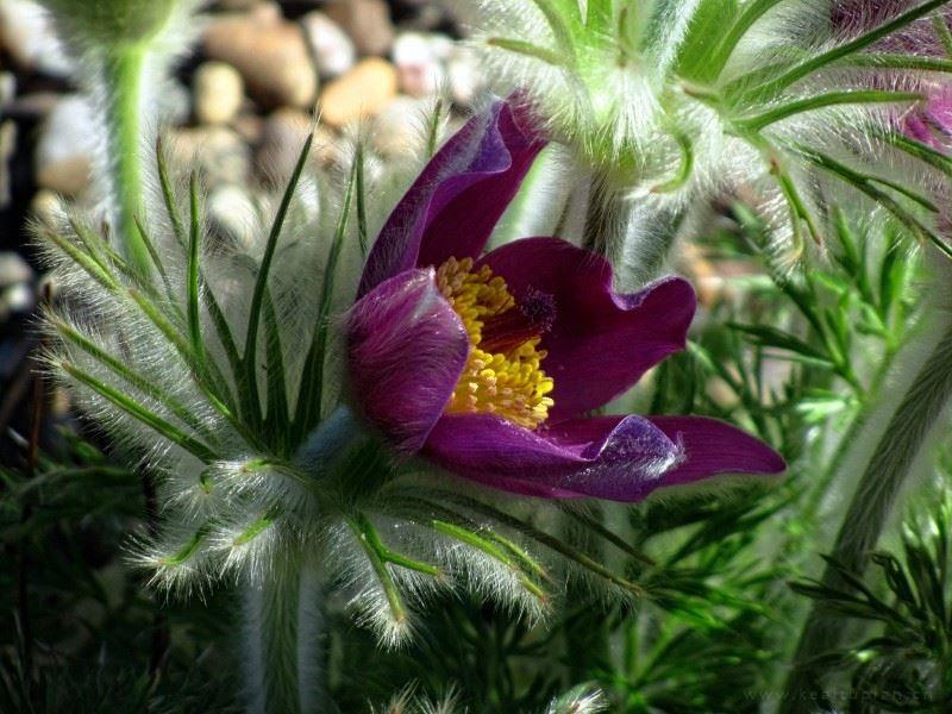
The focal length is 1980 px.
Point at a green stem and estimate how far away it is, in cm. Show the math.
Position in the image: (127, 145)
Endpoints: (123, 45), (139, 271)
Apparent size = sqrt((139 - 123)^2 + (271 - 45)^2) = 227 px
Physical size ≈ 2.9 cm
Depth = focal length * physical size / apparent size = 1980 * 2.9 / 227 = 25.3 cm
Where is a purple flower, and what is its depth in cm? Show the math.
Position in the image: (518, 342)
Endpoints: (389, 217), (671, 484)
Apparent size = sqrt((671 - 389)^2 + (484 - 217)^2) = 388 px
Physical size ≈ 4.3 cm
Depth = focal length * physical size / apparent size = 1980 * 4.3 / 388 = 21.9 cm
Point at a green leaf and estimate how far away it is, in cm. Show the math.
Position in the image: (263, 286)
Endpoints: (246, 417), (308, 136)
Apparent size = sqrt((308 - 246)^2 + (417 - 136)^2) = 288 px
Physical size ≈ 3.0 cm
Depth = focal length * physical size / apparent size = 1980 * 3.0 / 288 = 20.6 cm
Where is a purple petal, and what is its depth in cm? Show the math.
Position in the image: (556, 455)
Endpoints: (425, 448), (675, 462)
Apparent size = sqrt((675 - 425)^2 + (462 - 448)^2) = 250 px
Physical size ≈ 2.6 cm
Depth = focal length * physical size / apparent size = 1980 * 2.6 / 250 = 20.6 cm
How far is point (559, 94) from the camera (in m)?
0.210
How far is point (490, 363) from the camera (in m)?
0.225
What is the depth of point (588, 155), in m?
0.218
